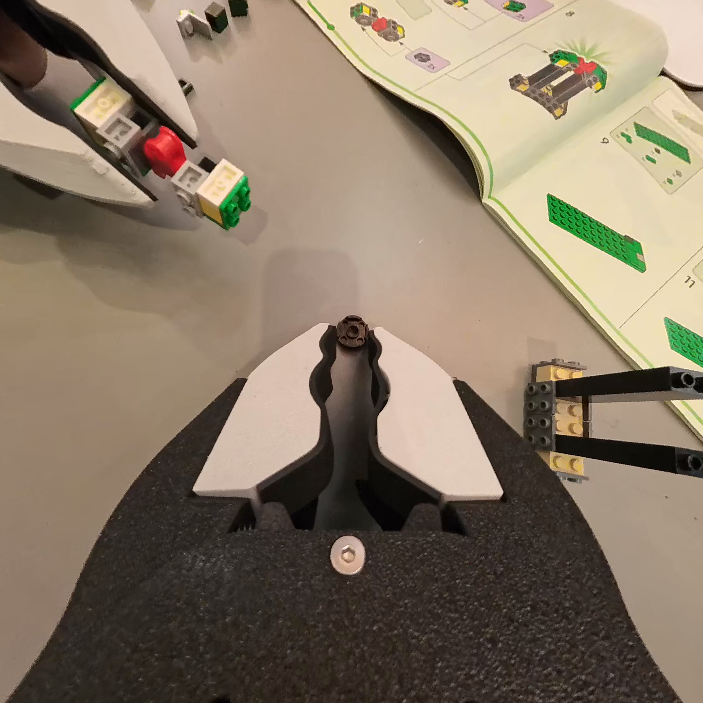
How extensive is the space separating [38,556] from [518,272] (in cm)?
25.6

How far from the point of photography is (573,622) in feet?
0.140

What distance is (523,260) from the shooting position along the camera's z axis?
6.58 inches

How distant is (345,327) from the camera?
0.473ft

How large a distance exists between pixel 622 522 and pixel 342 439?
0.140m

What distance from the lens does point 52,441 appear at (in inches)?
4.98

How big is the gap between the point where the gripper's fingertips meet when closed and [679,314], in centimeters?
18.6

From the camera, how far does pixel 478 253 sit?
165 mm

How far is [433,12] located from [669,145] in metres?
0.178

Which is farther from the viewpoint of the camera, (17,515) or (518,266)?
(518,266)

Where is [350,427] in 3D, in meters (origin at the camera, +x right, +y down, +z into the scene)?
(-0.001, 0.036, 0.140)

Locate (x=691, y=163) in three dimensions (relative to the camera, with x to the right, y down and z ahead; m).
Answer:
(0.219, -0.121, 0.190)

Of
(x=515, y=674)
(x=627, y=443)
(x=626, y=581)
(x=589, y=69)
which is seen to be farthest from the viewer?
(x=589, y=69)

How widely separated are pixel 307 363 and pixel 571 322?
15.0 cm

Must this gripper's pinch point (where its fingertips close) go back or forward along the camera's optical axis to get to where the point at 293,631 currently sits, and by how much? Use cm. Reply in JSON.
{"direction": "back", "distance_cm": 10.2}

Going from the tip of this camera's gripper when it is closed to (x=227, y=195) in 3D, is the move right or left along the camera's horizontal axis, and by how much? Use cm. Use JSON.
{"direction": "left", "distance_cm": 4.3}

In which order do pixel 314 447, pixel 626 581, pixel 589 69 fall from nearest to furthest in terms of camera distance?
1. pixel 314 447
2. pixel 626 581
3. pixel 589 69

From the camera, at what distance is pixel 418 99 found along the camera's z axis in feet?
0.551

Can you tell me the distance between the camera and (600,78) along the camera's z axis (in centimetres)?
17.9

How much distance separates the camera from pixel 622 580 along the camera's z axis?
13.6 cm

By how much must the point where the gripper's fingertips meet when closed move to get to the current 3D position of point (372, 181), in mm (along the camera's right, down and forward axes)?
(12, -87, 25)

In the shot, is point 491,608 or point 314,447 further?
point 314,447

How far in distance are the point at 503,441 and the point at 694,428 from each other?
0.523 feet

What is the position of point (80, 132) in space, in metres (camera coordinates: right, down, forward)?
(-0.145, -0.117, 0.157)

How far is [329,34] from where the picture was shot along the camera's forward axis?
0.611 ft

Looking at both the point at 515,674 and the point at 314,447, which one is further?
the point at 314,447
